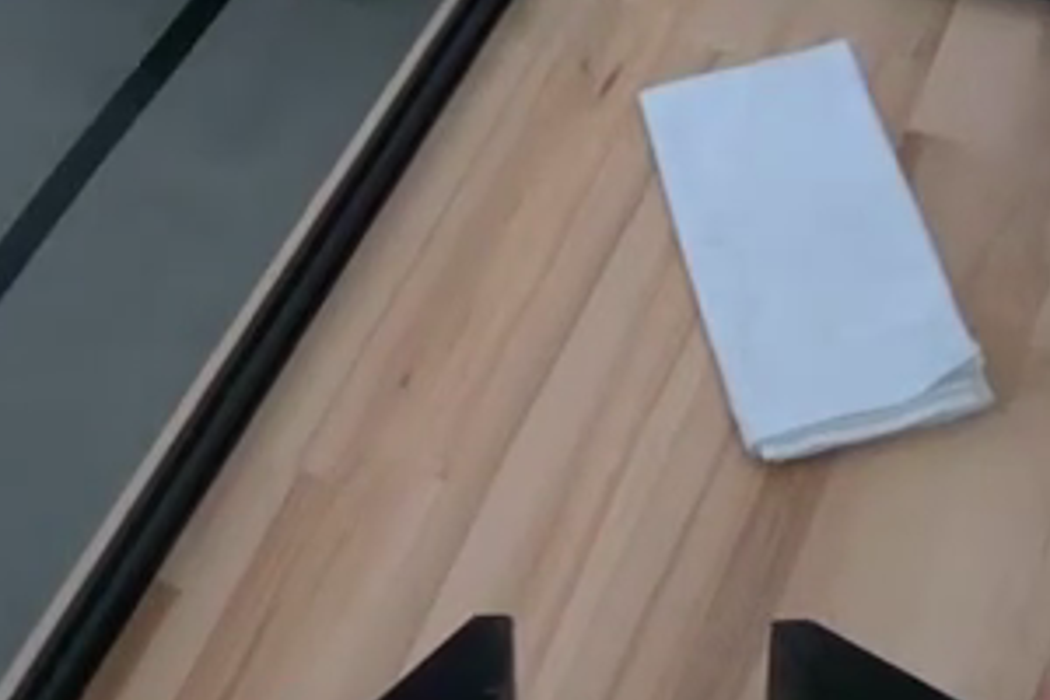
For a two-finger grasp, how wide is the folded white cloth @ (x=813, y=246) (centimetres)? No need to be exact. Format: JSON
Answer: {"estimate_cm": 12}
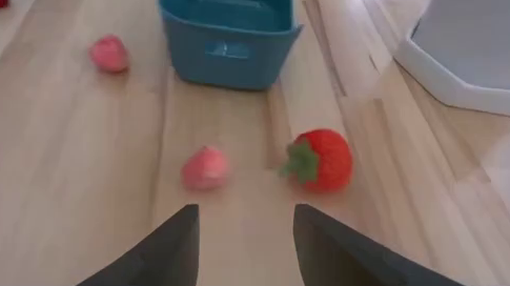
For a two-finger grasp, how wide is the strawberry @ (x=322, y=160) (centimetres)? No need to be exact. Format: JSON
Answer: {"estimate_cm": 4}
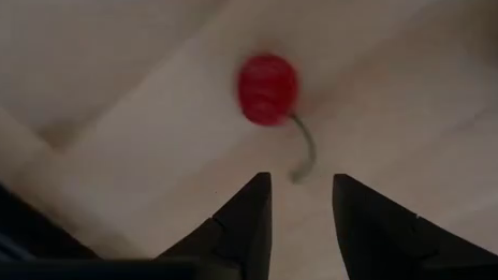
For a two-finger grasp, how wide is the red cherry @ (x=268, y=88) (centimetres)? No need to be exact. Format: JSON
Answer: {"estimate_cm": 2}
